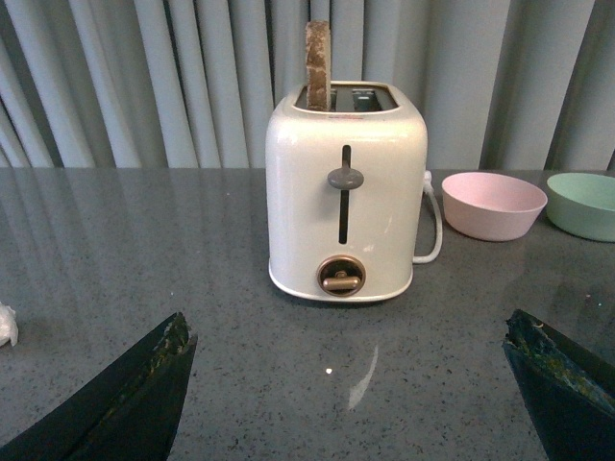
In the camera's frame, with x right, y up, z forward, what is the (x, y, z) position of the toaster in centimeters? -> (2.5, 4.7, 26.4)
